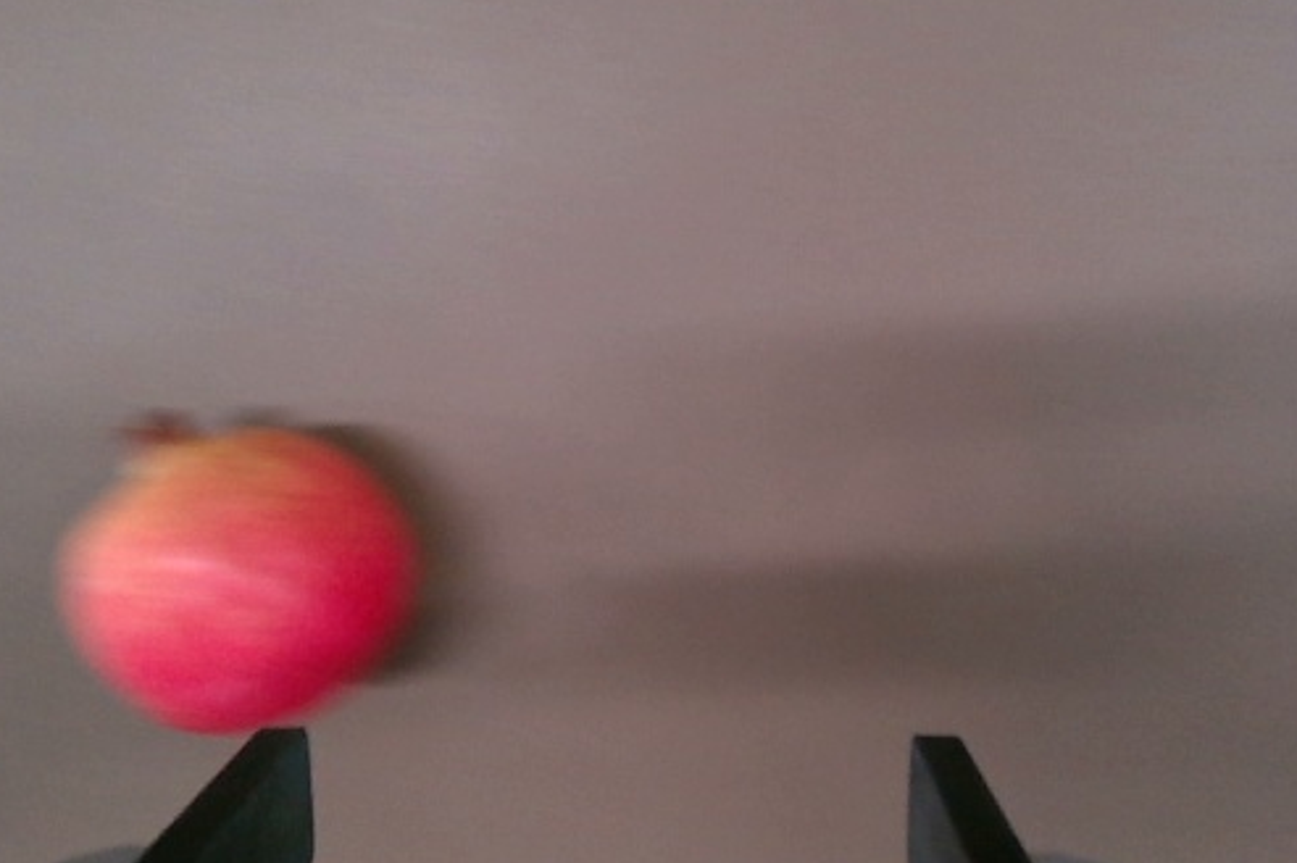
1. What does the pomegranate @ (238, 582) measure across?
About 78 mm
